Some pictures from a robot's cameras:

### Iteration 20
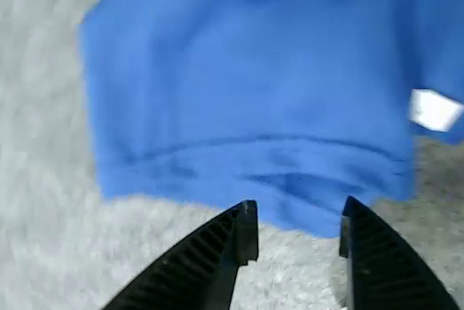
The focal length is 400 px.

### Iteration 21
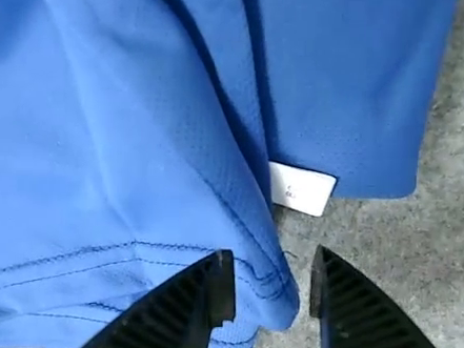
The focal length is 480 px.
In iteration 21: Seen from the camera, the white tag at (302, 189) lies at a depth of fourteen centimetres.
